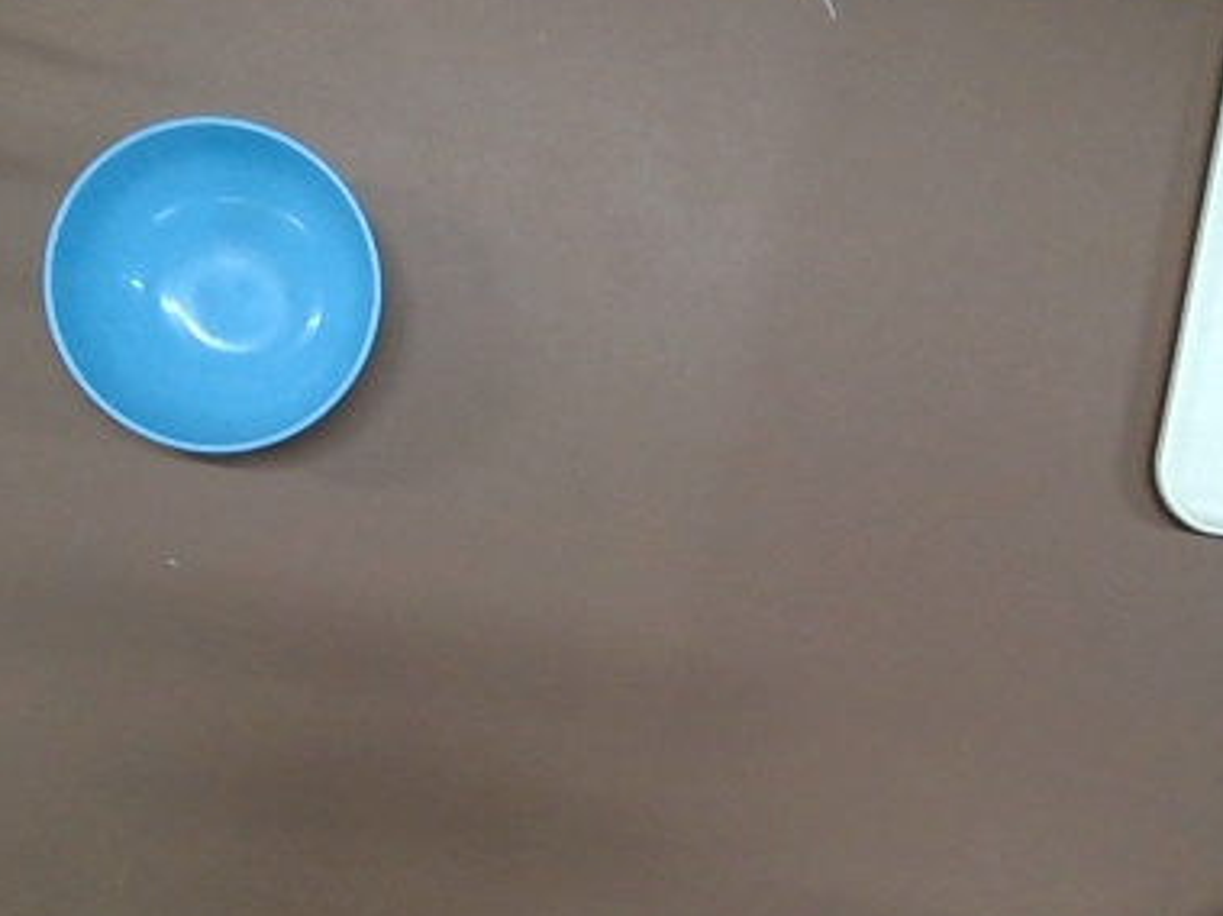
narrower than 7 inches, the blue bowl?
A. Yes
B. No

A

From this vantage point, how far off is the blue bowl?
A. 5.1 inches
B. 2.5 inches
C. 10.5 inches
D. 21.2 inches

D

